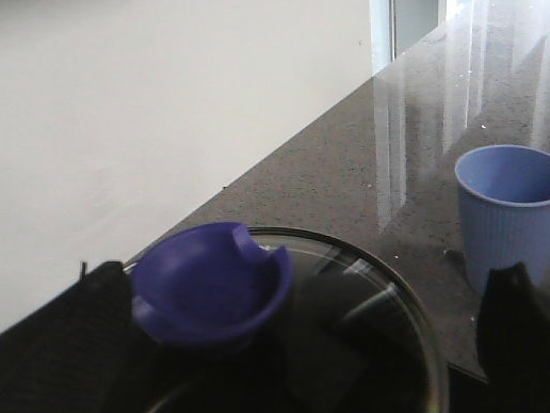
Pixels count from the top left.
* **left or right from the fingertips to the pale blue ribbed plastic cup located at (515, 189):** right
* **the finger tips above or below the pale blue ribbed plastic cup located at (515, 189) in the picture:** below
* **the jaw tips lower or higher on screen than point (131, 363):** higher
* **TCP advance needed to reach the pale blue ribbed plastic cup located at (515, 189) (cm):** 29.1
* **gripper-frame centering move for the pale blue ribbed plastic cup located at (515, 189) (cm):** 17.2 to the right, 10.6 down
